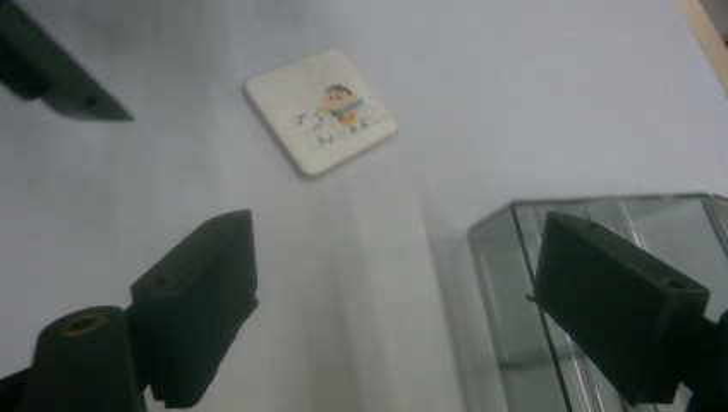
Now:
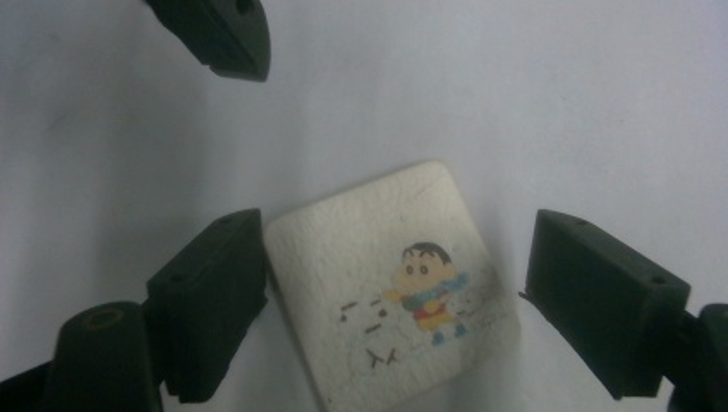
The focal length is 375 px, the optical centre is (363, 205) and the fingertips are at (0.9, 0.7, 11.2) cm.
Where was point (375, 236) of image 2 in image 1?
[309, 83]
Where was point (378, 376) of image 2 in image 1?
[325, 148]
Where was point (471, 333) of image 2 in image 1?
[371, 127]
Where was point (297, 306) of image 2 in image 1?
[271, 117]
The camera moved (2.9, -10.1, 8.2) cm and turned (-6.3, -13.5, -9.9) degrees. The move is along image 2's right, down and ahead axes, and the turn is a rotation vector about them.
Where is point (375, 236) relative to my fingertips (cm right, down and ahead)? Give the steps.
In image 1: (309, 83)
Lens distortion: small
Without the rotation = (309, 83) rotated by (6.3, 13.5, 9.9) degrees = (424, 35)
Parallax in y = 35 - 236 = -201 px
Pixels from centre = 35 - 205 = -170 px
Depth = (focal length * move down - pixels from centre * move ahead) / parallax = (375 * (-10.1) - (-170) * 8.2) / (-201) = (-3787.5 - (-1394)) / (-201) = -2393.5 / (-201) = 11.9 cm
Right of the camera = (x - centre x) * depth / focal length = (375 - 363) * 11.9 / 375 = 0.4 cm
Down from the camera = (y - centre y) * depth / focal length = (236 - 205) * 11.9 / 375 = 1.0 cm
From the fingertips = (right, down, depth) - fingertips = (0.4, 1.0, 11.9) - (0.9, 0.7, 11.2) = (-0.5, 0.3, 0.7) cm
Would the fingertips close on that exact spot? maybe
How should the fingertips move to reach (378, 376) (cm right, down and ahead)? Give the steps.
In image 1: (325, 148)
Lens distortion: small
Without the rotation = (325, 148) rotated by (6.3, 13.5, 9.9) degrees = (428, 106)
Parallax in y = 106 - 376 = -270 px
Pixels from centre = 106 - 205 = -99 px
Depth = (focal length * move down - pixels from centre * move ahead) / parallax = (375 * (-10.1) - (-99) * 8.2) / (-270) = (-3787.5 - (-811.8)) / (-270) = -2975.7 / (-270) = 11.0 cm
Right of the camera = (x - centre x) * depth / focal length = (378 - 363) * 11.0 / 375 = 0.4 cm
Down from the camera = (y - centre y) * depth / focal length = (376 - 205) * 11.0 / 375 = 5.0 cm
From the fingertips = (right, down, depth) - fingertips = (0.4, 5.0, 11.0) - (0.9, 0.7, 11.2) = (-0.5, 4.3, -0.2) cm
Would the fingertips close on that exact spot? no
